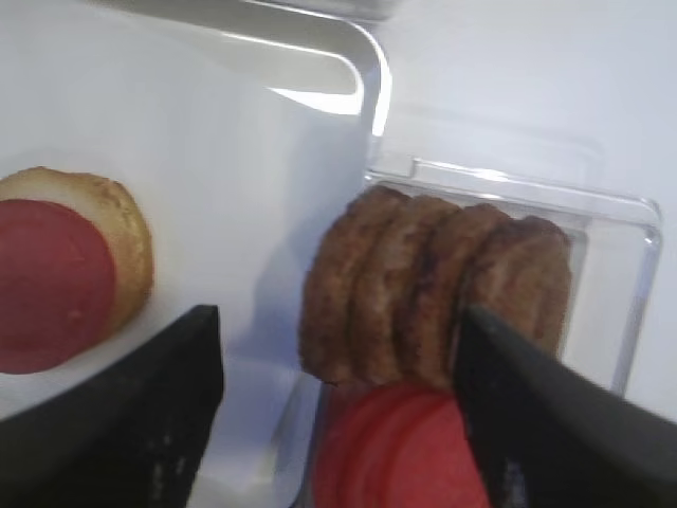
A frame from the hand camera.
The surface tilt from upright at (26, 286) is 87°.
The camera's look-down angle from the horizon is 85°.
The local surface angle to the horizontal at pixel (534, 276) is 42°.
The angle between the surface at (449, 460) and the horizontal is 34°.
